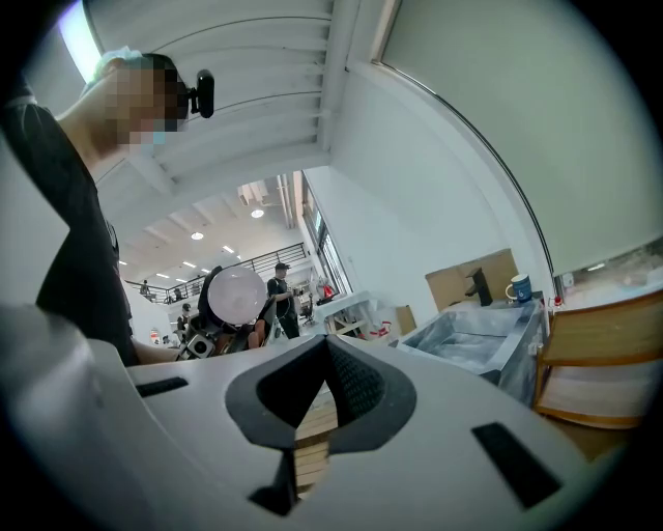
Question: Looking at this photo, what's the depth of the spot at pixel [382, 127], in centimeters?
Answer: 91.2 cm.

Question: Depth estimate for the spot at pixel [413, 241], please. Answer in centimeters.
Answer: 106.5 cm.

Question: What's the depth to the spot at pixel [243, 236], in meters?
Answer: 5.624 m.

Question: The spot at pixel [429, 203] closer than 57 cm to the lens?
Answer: No.

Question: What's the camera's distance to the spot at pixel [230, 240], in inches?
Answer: 216.9 in.

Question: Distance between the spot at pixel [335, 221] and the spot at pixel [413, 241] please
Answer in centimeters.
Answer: 168.7 cm.

